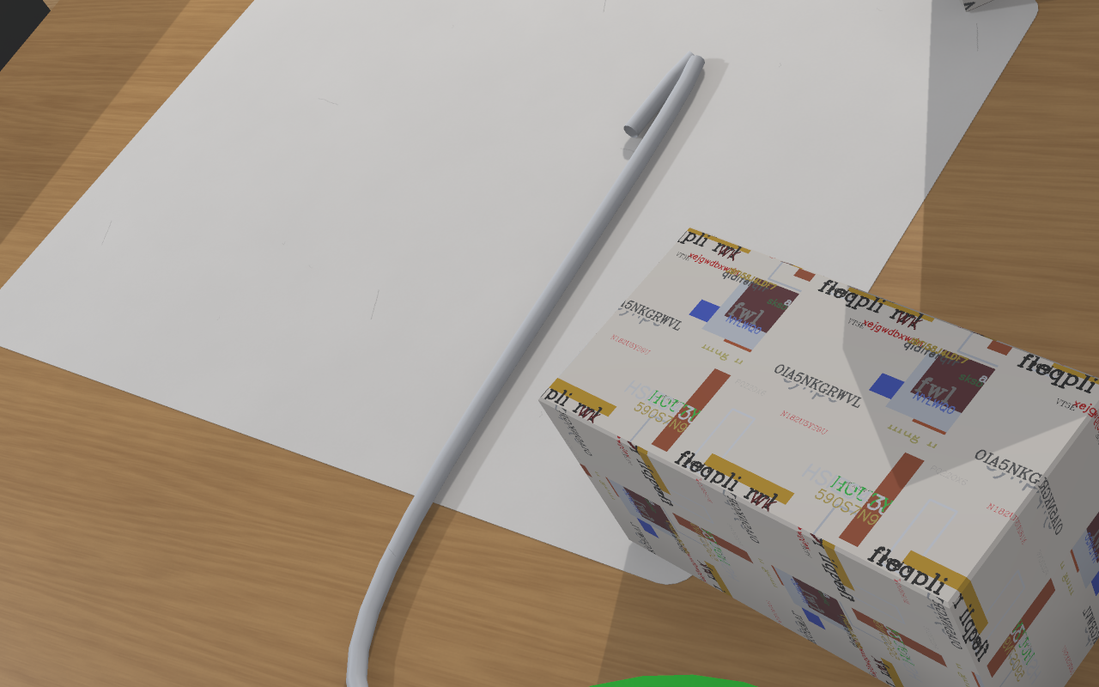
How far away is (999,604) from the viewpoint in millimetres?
377

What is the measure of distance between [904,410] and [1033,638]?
0.060m

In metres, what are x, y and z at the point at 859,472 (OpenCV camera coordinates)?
(0.071, 0.030, 0.393)

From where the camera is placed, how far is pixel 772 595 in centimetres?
44.2

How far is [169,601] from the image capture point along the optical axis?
557 millimetres

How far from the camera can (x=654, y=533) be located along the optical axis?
0.473m

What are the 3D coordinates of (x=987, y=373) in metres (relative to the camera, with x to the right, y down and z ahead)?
(0.101, 0.007, 0.397)

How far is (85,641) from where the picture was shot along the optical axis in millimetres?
561

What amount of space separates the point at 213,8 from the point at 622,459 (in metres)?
0.440

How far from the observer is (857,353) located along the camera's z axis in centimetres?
41.6

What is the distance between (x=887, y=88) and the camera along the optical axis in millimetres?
577

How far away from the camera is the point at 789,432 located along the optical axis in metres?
0.409

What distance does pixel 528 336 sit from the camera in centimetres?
56.3

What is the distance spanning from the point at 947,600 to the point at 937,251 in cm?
18.2

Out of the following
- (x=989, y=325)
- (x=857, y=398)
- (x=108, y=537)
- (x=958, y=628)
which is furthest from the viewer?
(x=108, y=537)

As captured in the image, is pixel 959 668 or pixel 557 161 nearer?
pixel 959 668

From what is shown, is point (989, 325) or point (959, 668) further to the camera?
point (989, 325)

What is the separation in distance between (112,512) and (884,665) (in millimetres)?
293

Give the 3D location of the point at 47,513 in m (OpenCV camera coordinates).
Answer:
(-0.178, 0.061, 0.610)

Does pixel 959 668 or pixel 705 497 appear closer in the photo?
pixel 959 668

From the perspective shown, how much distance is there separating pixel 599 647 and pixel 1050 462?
0.152 metres

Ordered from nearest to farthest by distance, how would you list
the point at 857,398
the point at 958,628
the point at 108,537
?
the point at 958,628, the point at 857,398, the point at 108,537

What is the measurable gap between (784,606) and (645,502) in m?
0.045
